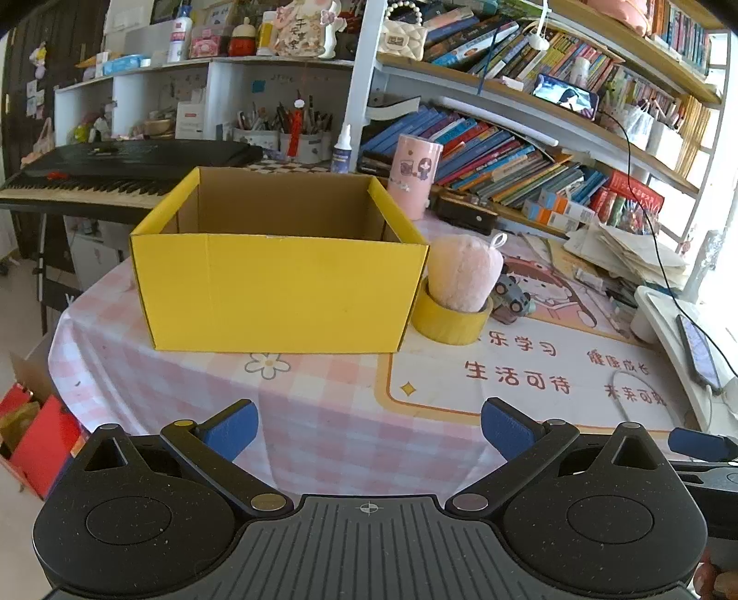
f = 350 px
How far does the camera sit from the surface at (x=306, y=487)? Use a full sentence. The distance between the lens and the surface at (x=306, y=487) is 13.9 inches.
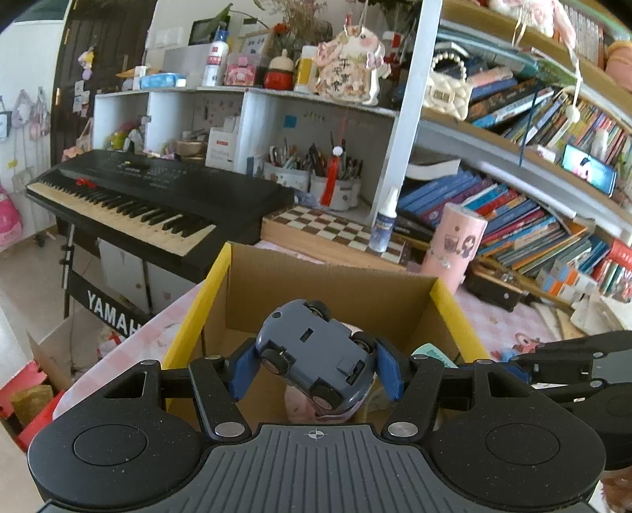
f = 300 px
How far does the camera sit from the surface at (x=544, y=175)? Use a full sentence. The distance between the lens and the surface at (x=544, y=175) is 21.5 inches.
